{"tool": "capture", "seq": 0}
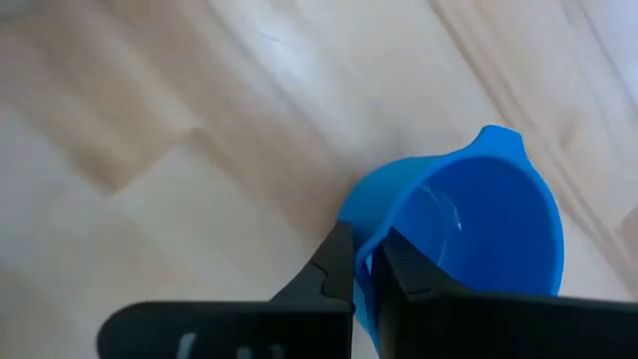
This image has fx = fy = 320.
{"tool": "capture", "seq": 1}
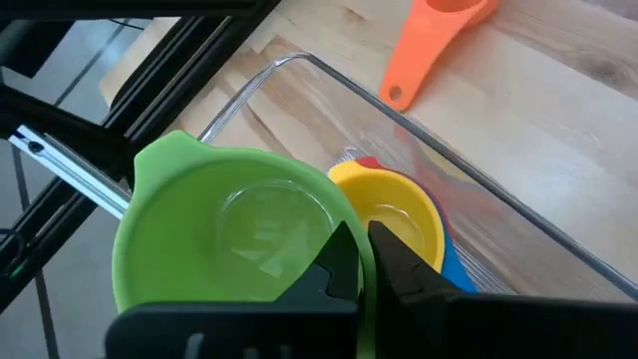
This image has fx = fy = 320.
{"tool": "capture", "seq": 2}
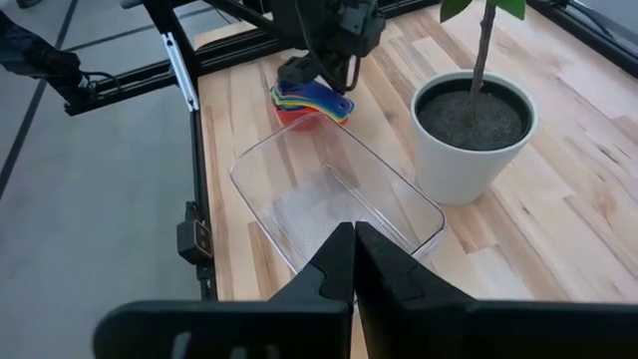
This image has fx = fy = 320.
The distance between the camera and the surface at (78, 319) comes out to 131.2 cm.
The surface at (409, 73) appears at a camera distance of 62.1 cm.
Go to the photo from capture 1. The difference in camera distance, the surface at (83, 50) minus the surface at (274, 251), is 222.5 cm.
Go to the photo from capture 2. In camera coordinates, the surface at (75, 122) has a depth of 208.6 cm.
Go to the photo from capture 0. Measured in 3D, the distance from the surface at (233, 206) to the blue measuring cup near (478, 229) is 10.4 cm.
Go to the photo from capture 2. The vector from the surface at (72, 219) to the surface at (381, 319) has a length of 200.9 cm.
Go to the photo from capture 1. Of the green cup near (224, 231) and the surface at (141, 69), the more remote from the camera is the surface at (141, 69).
